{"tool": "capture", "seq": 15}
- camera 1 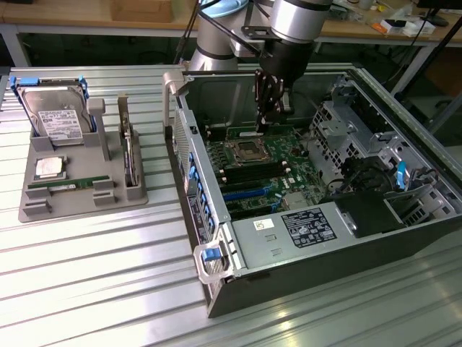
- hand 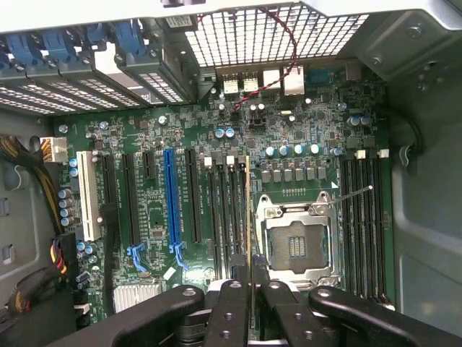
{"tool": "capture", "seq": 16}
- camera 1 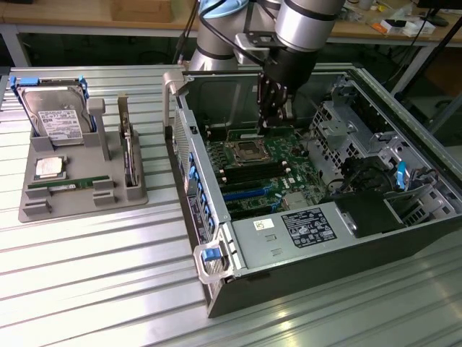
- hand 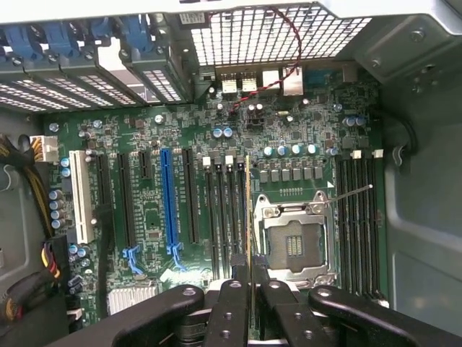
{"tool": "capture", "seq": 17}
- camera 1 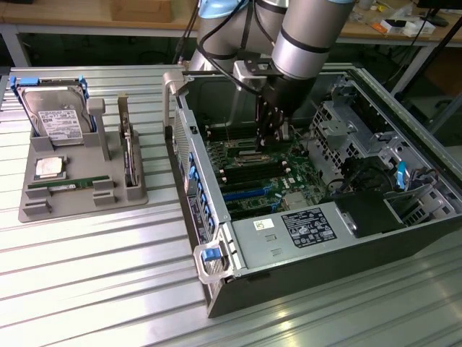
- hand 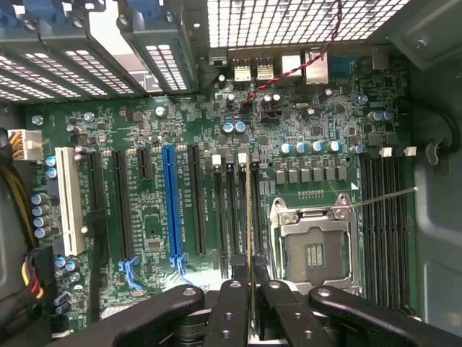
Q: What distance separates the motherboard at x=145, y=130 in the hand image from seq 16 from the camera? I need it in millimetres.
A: 273mm
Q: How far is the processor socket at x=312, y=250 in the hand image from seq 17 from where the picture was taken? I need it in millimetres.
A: 244mm
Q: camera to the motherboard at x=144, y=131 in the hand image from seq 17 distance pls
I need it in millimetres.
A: 237mm
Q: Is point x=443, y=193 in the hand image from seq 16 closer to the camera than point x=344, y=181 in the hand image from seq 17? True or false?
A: true
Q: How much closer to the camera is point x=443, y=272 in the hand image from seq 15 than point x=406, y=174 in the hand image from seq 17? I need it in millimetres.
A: 38mm
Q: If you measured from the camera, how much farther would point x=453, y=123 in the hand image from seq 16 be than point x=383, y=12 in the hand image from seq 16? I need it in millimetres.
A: 56mm
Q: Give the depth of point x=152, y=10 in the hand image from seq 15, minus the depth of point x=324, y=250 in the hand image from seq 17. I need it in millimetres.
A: -121mm
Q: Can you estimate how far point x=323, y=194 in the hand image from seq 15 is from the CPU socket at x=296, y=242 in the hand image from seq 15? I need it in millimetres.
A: 53mm
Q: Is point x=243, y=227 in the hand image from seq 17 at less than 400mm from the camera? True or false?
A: true
